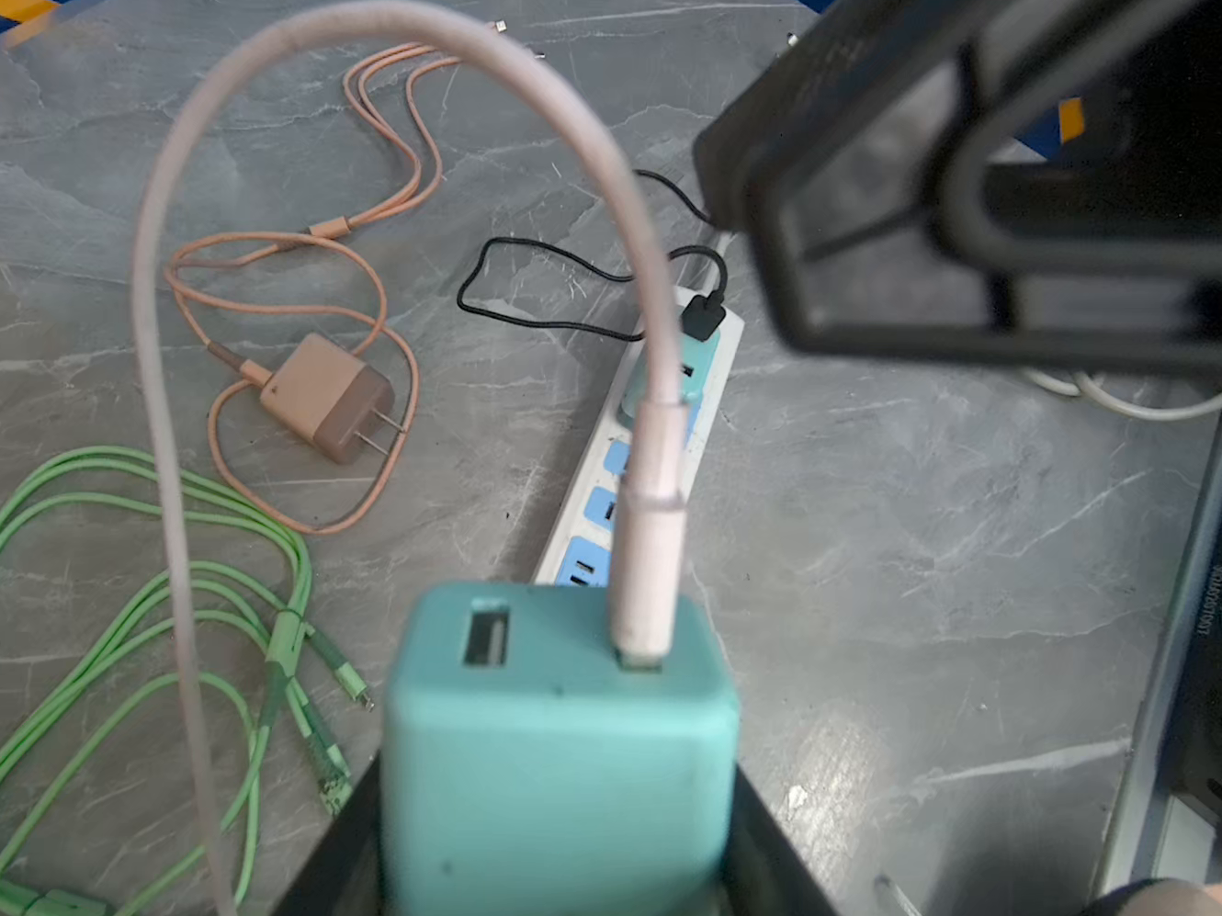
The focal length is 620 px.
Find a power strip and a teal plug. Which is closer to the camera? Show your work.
Power strip: at (576, 557), depth ≈ 26.6 cm
Teal plug: at (558, 763), depth ≈ 6.6 cm
Depths: 6.6 < 26.6
Closer to the camera: teal plug
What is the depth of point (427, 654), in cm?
7.2
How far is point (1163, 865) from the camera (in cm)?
27.6
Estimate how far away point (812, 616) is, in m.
0.299
